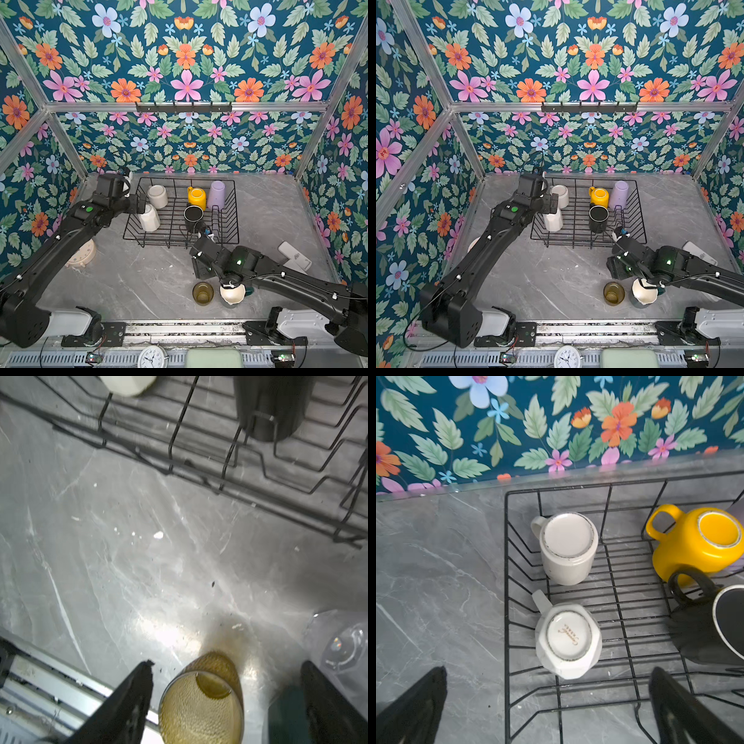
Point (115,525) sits 12.0 in from the camera.
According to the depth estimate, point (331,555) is 8.4 in from the camera.
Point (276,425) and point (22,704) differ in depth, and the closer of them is point (276,425).
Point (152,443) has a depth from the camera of 11.6 in.
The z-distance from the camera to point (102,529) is 12.3 in.
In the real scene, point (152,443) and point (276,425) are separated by 6.8 in, point to point.
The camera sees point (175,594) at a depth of 10.7 in.
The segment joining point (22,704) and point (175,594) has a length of 9.7 in.
